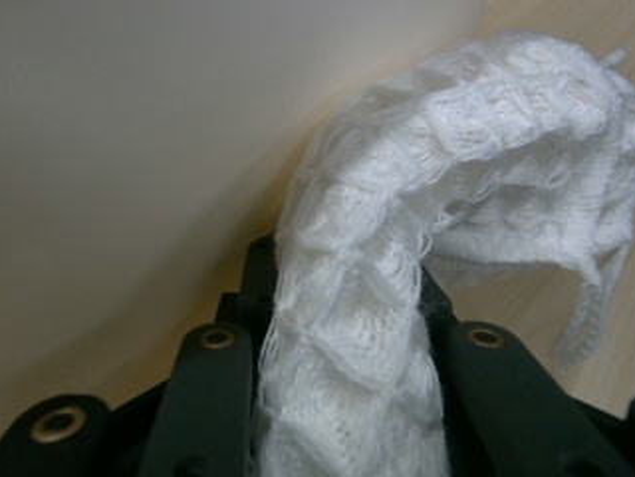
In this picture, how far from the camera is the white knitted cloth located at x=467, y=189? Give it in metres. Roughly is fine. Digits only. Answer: 0.09
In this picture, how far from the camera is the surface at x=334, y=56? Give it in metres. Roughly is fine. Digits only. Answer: 0.09
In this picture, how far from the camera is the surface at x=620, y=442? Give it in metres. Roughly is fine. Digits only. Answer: 0.07
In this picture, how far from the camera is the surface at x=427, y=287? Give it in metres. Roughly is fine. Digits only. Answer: 0.09
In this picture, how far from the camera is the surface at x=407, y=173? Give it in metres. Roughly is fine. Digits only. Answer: 0.08
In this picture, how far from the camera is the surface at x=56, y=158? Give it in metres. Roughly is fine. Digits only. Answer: 0.06
